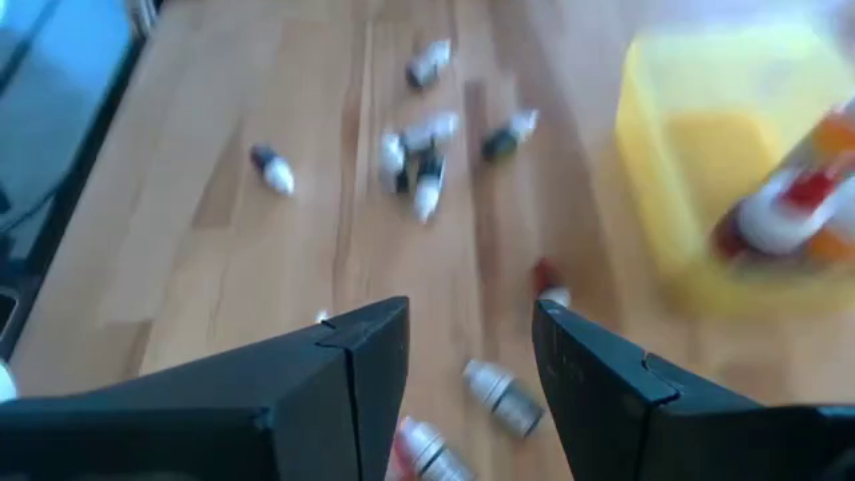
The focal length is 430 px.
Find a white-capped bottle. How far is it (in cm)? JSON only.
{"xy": [497, 389], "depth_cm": 23.5}
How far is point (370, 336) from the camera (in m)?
0.074
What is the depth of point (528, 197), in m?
0.312
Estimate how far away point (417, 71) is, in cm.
36.1
